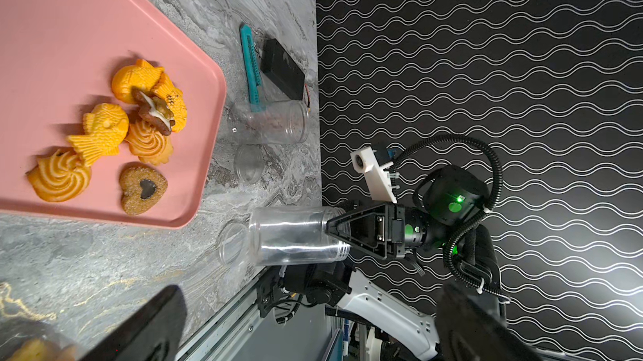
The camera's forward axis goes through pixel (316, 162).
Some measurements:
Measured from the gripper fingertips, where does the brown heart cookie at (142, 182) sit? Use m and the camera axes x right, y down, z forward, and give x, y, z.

(-0.184, -0.021, 0.189)

